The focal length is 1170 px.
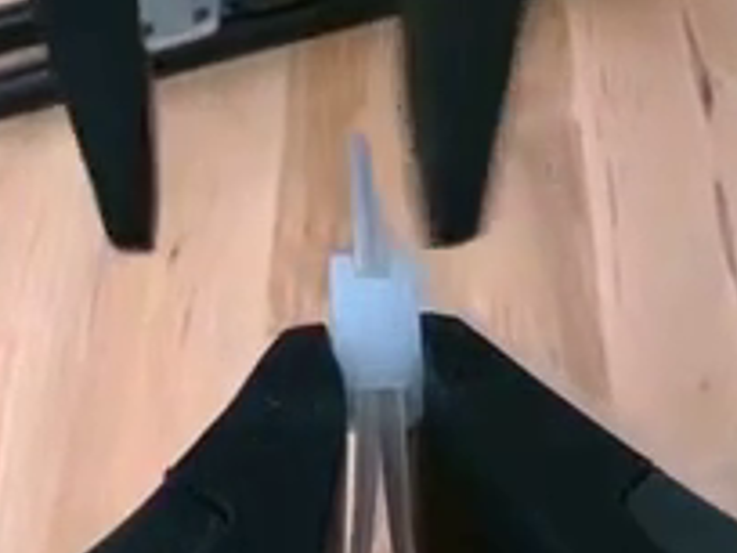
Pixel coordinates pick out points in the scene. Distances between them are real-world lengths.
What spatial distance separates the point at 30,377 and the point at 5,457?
38mm

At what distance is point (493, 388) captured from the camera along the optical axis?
0.09 m

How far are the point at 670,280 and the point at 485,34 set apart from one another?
0.34m

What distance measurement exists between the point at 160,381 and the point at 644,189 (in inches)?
8.29

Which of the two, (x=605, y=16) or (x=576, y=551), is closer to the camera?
(x=576, y=551)

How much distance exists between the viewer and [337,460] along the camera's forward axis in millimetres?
79

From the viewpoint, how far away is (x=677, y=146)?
0.47 m

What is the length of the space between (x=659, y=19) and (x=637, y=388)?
0.576ft

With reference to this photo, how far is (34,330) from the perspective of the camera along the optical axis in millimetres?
533

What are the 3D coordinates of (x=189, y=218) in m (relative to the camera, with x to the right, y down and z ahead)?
(-0.084, -0.027, 0.536)

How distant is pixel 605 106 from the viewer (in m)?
0.49

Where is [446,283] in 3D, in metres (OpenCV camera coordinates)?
(0.029, 0.002, 0.469)

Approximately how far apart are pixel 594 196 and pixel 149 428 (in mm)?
201

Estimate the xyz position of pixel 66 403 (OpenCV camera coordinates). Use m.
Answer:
(-0.131, 0.054, 0.502)

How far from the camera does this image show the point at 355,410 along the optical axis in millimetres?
96

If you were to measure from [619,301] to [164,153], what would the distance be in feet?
0.79

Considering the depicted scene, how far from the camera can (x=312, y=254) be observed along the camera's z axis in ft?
1.64

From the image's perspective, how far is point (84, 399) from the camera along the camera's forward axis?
499mm

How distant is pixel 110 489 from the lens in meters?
0.47

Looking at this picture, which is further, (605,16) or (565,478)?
(605,16)
